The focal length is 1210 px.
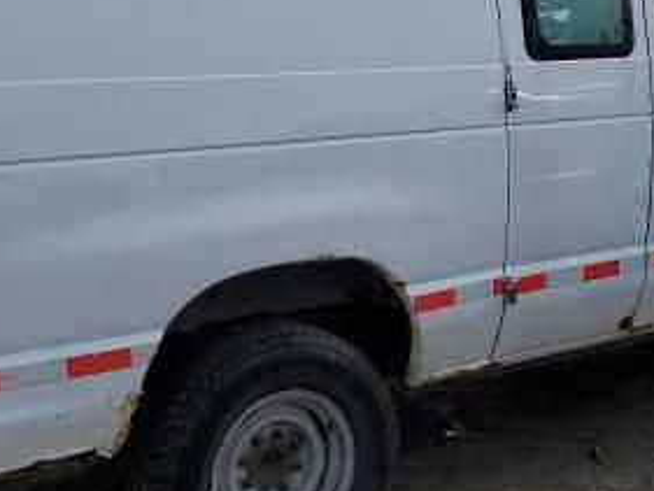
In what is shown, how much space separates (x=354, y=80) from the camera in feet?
11.6

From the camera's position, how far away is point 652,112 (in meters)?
4.21

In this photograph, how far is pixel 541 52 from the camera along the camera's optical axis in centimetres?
391

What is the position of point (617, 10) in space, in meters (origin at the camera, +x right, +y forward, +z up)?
(1.01, 4.15, 0.81)

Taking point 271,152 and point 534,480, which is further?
point 534,480

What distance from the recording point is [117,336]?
10.7 ft

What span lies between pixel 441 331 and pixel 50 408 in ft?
4.25

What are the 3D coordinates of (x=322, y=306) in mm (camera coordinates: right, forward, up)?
(-13, 3804, -189)

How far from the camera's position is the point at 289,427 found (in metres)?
3.66

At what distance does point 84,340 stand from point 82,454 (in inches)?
13.8

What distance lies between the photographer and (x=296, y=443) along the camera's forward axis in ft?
12.1

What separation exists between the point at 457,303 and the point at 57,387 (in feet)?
4.35

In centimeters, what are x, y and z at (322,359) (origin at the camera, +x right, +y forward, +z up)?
(-1, 356, -33)

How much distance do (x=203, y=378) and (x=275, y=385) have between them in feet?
0.74

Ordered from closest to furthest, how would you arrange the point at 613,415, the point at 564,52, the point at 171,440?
1. the point at 171,440
2. the point at 564,52
3. the point at 613,415

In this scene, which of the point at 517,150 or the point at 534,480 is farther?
the point at 534,480

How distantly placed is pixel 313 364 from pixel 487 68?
108 cm

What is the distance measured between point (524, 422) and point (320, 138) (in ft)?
7.11

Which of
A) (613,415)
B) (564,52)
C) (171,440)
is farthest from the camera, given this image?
(613,415)

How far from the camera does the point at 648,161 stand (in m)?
4.23

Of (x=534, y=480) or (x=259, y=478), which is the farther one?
(x=534, y=480)

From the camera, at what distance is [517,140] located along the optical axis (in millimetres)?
3878

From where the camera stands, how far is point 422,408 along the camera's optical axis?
535 cm
